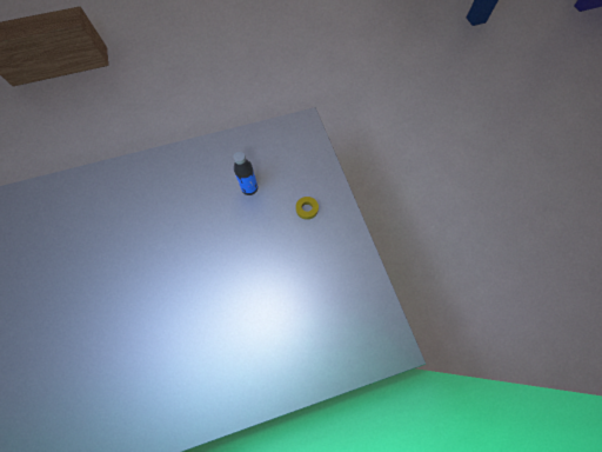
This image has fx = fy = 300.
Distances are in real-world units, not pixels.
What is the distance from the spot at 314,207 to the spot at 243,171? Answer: about 22.7 centimeters
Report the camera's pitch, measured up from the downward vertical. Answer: about 23 degrees
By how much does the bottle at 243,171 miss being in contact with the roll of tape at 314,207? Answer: about 13.2 centimeters
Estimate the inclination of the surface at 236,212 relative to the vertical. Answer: about 90 degrees
